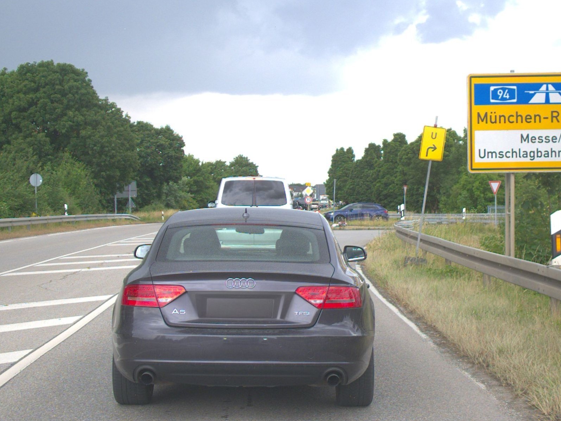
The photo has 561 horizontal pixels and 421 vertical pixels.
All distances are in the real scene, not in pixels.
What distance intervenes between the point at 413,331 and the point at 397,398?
4.39m

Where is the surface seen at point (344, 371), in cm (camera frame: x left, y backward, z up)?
(-39, -748, -99)

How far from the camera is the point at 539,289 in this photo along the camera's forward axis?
13.0 m

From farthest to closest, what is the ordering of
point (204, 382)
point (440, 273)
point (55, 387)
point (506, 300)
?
point (440, 273)
point (506, 300)
point (55, 387)
point (204, 382)

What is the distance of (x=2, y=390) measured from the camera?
925 cm

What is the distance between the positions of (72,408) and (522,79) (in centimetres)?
1152

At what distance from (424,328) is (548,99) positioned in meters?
5.86

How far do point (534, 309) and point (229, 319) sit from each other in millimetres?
6960

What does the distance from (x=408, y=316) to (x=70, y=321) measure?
13.8 feet

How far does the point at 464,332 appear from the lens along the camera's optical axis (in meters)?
12.2

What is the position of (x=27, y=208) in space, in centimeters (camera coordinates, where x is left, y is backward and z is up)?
(1166, -5547, 8)

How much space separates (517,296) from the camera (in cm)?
1381

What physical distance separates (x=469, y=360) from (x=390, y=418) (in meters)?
2.94

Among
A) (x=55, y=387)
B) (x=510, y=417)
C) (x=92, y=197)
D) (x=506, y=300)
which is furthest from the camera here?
(x=92, y=197)

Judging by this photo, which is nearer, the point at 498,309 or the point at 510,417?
the point at 510,417

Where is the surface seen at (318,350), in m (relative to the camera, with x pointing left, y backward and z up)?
(-0.23, -7.37, -0.85)

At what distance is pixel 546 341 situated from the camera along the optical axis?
417 inches

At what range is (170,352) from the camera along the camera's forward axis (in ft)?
24.2

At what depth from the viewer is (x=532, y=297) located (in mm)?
13619

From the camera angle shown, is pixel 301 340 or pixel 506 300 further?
pixel 506 300

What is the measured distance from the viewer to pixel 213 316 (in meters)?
7.48

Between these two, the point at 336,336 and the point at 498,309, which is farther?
the point at 498,309

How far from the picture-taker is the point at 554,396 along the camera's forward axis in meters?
8.52
